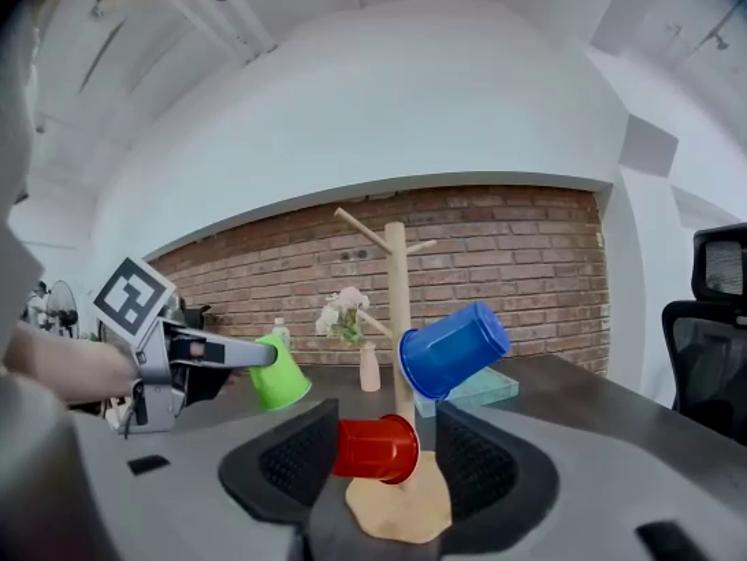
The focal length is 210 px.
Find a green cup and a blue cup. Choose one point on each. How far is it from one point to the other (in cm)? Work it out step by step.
Green cup: at (279, 383), depth ~ 20.7 cm
Blue cup: at (441, 353), depth ~ 15.5 cm
Difference in the image plane ~ 16.9 cm
Depth difference = 20.7 - 15.5 = 5.2 cm
Distance = sqrt(difference in the image plane**2 + depth difference**2) = sqrt(16.9**2 + 5.2**2) = 17.7 cm
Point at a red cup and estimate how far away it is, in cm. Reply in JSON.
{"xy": [379, 449], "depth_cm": 15.3}
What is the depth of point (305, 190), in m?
0.700
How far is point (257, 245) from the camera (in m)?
0.895
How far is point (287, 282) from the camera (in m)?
0.865
